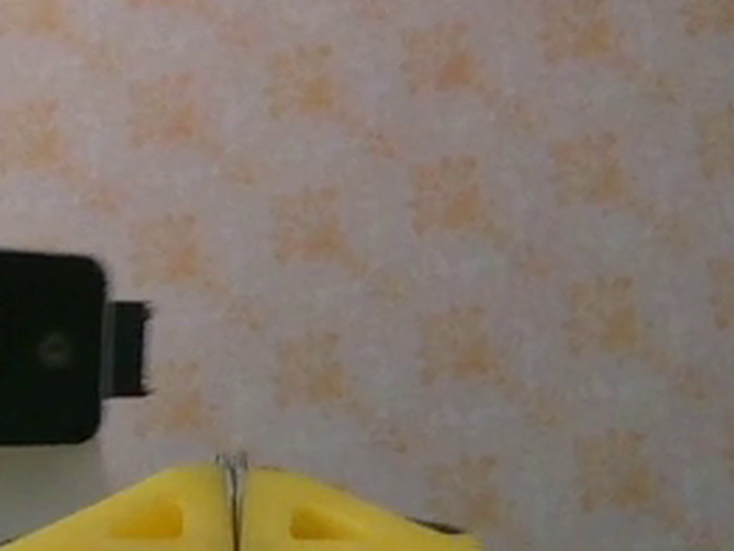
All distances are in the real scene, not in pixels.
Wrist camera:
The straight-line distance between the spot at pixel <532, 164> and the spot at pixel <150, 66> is 26.4 cm.
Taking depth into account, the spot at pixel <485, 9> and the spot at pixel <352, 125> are 11.8 cm apart.
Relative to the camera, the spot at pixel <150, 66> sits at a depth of 72.9 cm.
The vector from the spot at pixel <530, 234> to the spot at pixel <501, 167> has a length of 4.7 cm.
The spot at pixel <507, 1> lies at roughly 73.4 cm from the camera.
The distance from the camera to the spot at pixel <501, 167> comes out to 73.2 cm.
